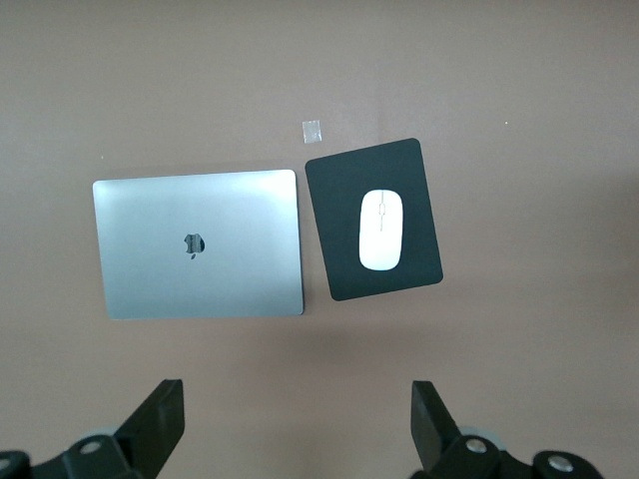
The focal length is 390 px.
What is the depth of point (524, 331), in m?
0.554
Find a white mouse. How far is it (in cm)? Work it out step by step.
Position in the image: (382, 210)
Opposite edges: (381, 190), (381, 269)
Size in the image = 269 - 190 = 79 px
Real size ≈ 11.3 cm
Distance = focal length * real size / size in the image = 390 * 11.3 / 79 = 55.8 cm
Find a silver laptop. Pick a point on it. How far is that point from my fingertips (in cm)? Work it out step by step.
Where the fingertips would meet: pixel (298, 390), depth ≈ 16.4 cm
Silver laptop: pixel (196, 244), depth ≈ 56.4 cm
Forward = object depth - fingertip depth = 56.4 - 16.4 = 40.0 cm
Right of the fingertips ≈ -17.4 cm
Down from the fingertips ≈ -6.1 cm
Distance = sqrt(forward^2 + right^2 + down^2) = sqrt(40.0^2 + (-17.4)^2 + (-6.1)^2) = 44.0 cm
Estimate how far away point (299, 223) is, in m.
0.553
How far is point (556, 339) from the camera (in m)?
0.552
